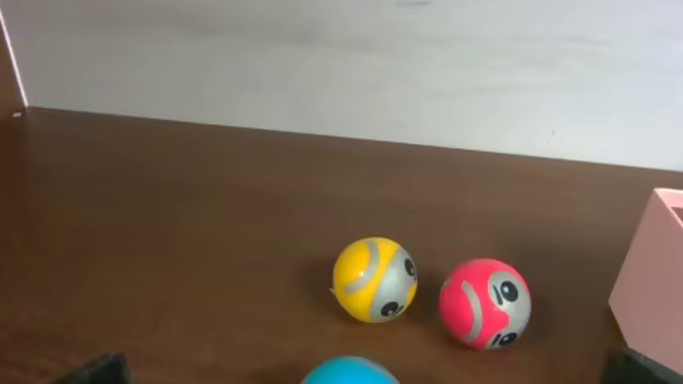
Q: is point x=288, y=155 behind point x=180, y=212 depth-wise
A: yes
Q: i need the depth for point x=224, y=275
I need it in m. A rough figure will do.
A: around 0.39 metres
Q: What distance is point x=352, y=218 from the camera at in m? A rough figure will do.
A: around 0.47 metres
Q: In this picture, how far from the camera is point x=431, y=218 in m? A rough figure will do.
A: around 0.48 metres
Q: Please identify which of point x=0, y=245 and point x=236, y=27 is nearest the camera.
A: point x=0, y=245
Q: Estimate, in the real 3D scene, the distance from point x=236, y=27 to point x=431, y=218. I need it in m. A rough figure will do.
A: around 0.35 metres
